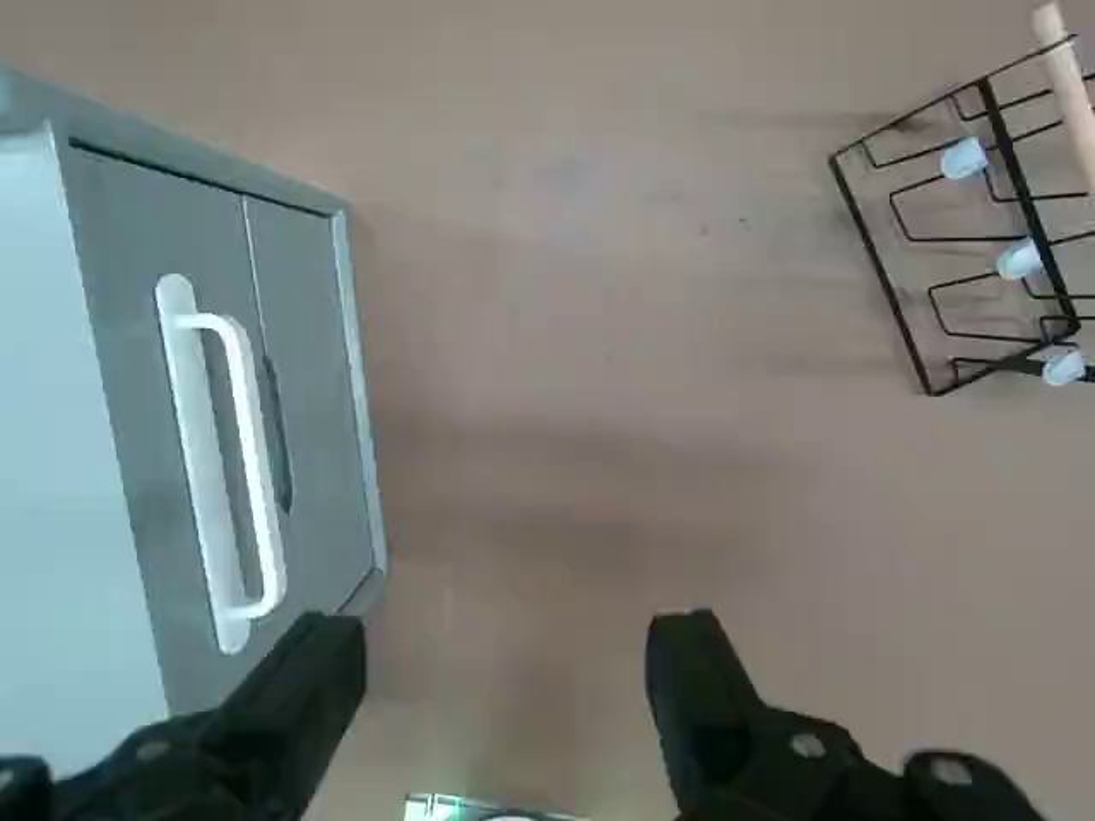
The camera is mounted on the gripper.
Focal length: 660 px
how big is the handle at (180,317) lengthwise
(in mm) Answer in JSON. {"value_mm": 166}
